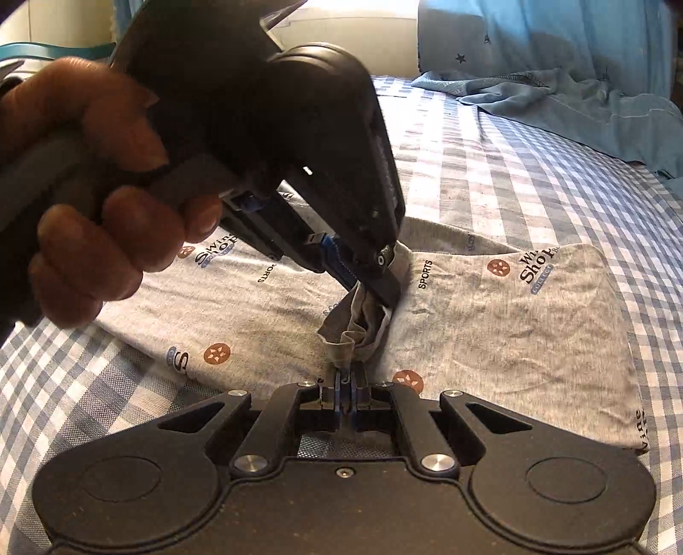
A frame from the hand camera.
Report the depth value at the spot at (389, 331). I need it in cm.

around 18.1 centimetres

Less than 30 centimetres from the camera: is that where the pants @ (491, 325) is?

yep

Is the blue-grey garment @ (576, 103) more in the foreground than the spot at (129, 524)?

nope

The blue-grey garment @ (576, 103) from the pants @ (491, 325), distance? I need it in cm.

around 92.7 centimetres

